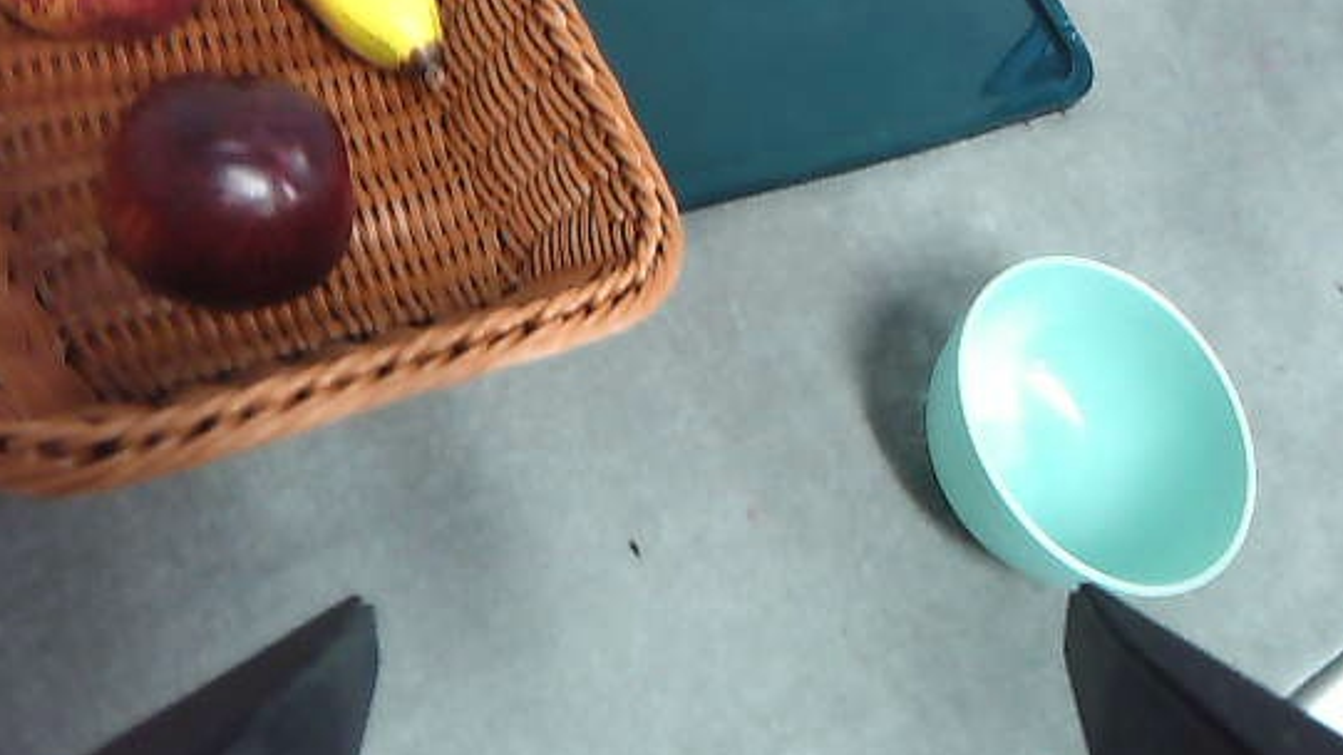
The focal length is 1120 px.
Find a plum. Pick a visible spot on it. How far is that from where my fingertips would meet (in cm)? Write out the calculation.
Where the fingertips would meet: pixel (735, 622), depth ≈ 12.3 cm
Plum: pixel (227, 189), depth ≈ 27.8 cm
Forward = object depth - fingertip depth = 27.8 - 12.3 = 15.5 cm
Right of the fingertips ≈ -12.4 cm
Down from the fingertips ≈ -6.9 cm
Total distance = √(forward² + right² + down²) = √(15.5² + (-12.4)² + (-6.9)²) = 21.0 cm
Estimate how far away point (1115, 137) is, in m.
0.529
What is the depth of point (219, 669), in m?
0.298
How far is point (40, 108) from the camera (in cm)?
32.6
